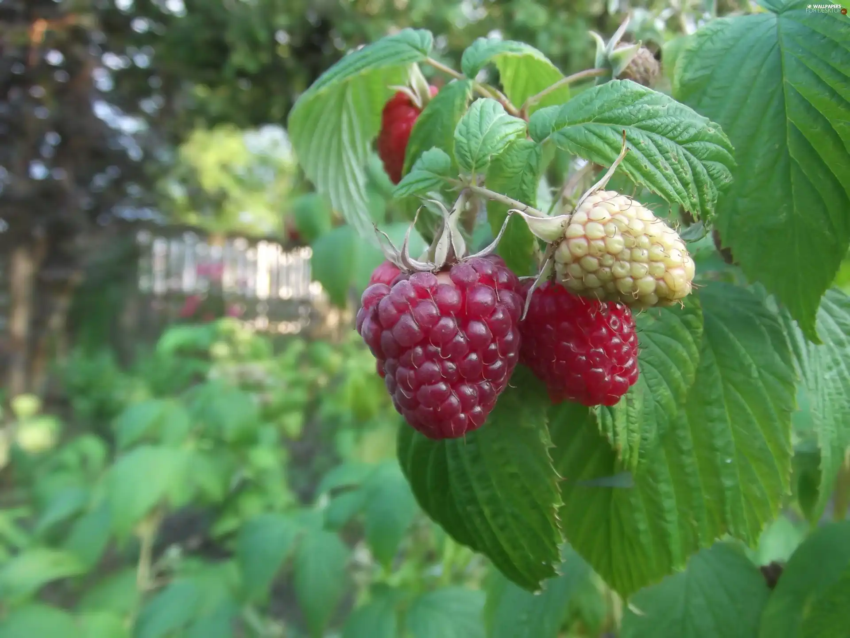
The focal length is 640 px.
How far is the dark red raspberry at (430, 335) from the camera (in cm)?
8.6
